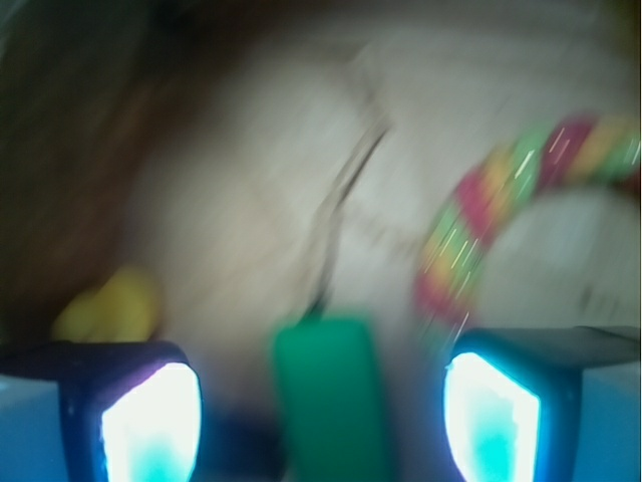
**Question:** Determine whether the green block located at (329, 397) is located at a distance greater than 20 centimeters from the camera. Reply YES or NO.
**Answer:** NO

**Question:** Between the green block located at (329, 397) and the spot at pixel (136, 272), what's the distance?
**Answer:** about 9.5 centimeters

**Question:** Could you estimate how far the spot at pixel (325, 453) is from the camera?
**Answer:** about 8.8 centimeters

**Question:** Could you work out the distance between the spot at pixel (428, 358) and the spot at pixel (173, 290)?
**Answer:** about 9.7 centimeters

